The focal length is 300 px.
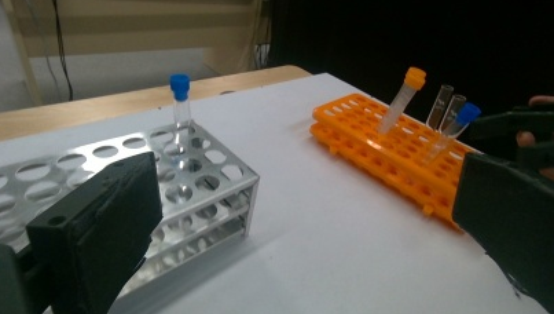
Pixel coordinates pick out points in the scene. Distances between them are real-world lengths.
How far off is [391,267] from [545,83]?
926 mm

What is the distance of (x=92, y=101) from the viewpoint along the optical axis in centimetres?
45.6

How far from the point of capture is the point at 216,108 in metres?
0.47

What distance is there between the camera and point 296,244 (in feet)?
0.94

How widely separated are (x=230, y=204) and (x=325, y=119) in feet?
0.68

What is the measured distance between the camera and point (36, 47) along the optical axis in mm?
1229

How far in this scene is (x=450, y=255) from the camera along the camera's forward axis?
311 mm

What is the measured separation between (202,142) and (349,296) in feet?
0.61

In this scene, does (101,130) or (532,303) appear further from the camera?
(101,130)

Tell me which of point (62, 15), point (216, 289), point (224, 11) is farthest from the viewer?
point (224, 11)

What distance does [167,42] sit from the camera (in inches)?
61.42

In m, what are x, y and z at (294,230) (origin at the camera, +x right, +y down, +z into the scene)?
(0.018, 0.074, 0.300)

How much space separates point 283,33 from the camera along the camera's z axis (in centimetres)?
147.8

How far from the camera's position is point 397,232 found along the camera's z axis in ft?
1.07

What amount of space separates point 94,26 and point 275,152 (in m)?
1.35

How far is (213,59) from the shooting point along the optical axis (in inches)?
85.83

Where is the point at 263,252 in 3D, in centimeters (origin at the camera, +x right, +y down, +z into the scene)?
(-1.3, 8.7, 27.3)

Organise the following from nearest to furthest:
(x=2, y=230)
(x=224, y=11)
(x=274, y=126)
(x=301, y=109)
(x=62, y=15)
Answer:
(x=2, y=230) → (x=274, y=126) → (x=301, y=109) → (x=62, y=15) → (x=224, y=11)

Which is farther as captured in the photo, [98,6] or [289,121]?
[98,6]

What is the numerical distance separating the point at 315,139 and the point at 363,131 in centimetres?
7.8

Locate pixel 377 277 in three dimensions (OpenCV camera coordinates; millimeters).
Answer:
(92, 111, 274)

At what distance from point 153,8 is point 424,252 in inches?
61.93

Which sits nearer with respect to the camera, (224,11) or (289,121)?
(289,121)
